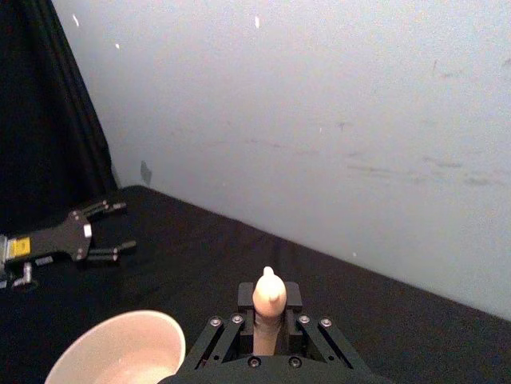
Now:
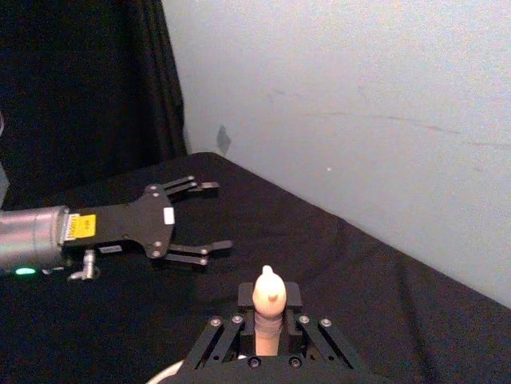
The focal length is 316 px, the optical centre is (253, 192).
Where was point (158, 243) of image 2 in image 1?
[80, 250]
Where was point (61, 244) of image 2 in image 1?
[3, 262]
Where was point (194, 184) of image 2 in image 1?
[107, 206]
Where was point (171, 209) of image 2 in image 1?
[89, 225]
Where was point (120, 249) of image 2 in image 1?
[51, 259]
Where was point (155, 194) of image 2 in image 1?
[76, 217]
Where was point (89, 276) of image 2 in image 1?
[29, 280]
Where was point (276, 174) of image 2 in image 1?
[189, 194]
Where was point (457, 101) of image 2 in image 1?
[281, 127]
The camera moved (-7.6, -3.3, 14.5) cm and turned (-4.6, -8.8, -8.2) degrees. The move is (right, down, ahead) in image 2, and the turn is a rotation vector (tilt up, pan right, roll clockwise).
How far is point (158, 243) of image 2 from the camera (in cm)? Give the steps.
In image 1: (80, 250)
Lens distortion: small
With the camera's turn undone = (80, 250) rotated by (4.6, 8.8, 8.2) degrees = (135, 201)
Disparity in y = 201 - 243 = -42 px
Pixels from centre = 201 - 192 = 9 px
Depth = (focal length × move down - pixels from centre × move ahead) / disparity = (316 × (-3.3) - 9 × 14.5) / (-42) = (-1042.8 - 130.5) / (-42) = -1173.3 / (-42) = 27.9 cm
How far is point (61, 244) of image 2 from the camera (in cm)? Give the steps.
In image 1: (3, 262)
Lens distortion: small
With the camera's turn undone = (3, 262) rotated by (4.6, 8.8, 8.2) degrees = (71, 201)
Disparity in y = 201 - 244 = -43 px
Pixels from centre = 201 - 192 = 9 px
Depth = (focal length × move down - pixels from centre × move ahead) / disparity = (316 × (-3.3) - 9 × 14.5) / (-43) = (-1042.8 - 130.5) / (-43) = -1173.3 / (-43) = 27.3 cm
